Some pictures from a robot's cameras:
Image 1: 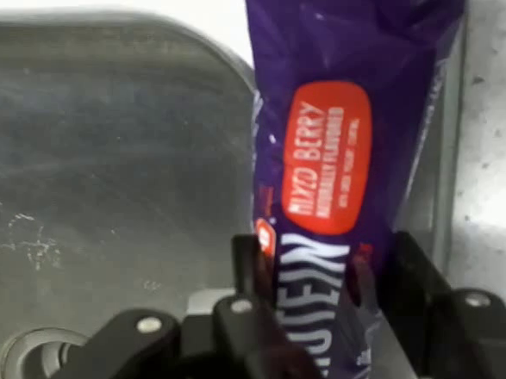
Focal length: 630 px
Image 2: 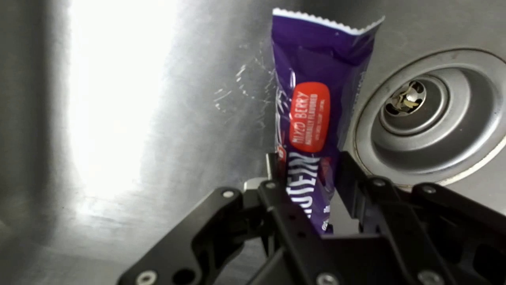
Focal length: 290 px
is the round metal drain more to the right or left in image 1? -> left
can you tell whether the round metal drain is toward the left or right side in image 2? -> right
